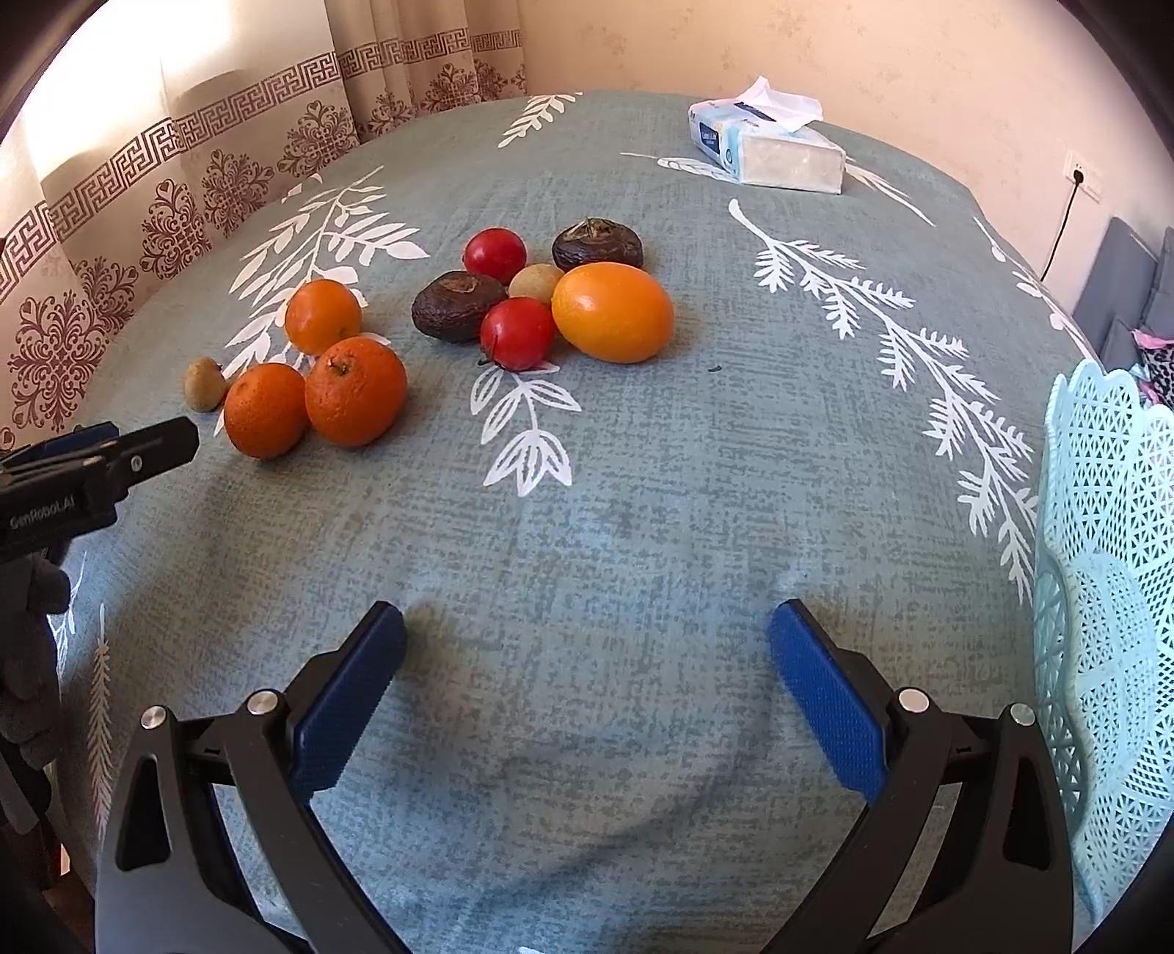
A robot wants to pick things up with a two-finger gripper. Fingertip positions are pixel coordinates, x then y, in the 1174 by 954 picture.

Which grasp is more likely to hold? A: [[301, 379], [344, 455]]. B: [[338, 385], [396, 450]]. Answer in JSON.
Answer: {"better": "B", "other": "blocked"}

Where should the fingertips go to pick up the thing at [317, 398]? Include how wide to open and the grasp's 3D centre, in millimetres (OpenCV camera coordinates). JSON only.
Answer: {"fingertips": [[304, 481], [440, 358]], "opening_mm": 69, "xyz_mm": [-74, -24, 148]}

